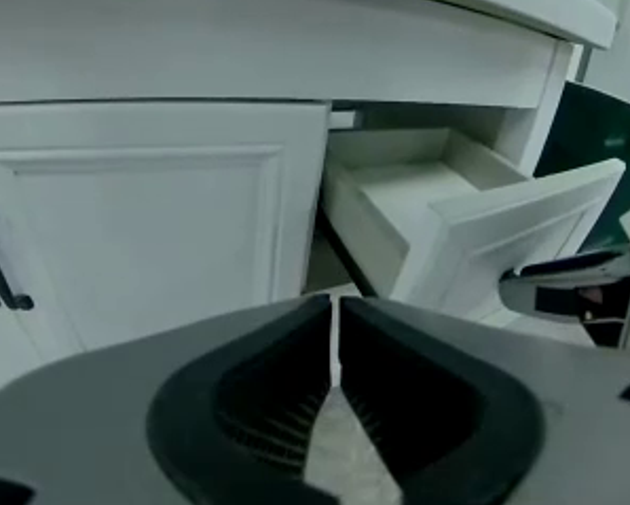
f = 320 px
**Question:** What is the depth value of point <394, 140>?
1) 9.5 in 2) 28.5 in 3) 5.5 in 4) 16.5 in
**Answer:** 4

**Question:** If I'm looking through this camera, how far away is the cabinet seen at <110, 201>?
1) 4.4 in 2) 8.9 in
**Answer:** 2

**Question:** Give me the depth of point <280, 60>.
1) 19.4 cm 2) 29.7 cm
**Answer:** 1

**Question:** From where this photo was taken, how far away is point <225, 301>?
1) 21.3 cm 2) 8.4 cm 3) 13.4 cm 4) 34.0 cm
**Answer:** 4

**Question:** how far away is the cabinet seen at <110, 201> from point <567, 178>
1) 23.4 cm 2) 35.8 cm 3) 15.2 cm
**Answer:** 2

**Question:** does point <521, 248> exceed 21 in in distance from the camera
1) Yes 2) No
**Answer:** 2

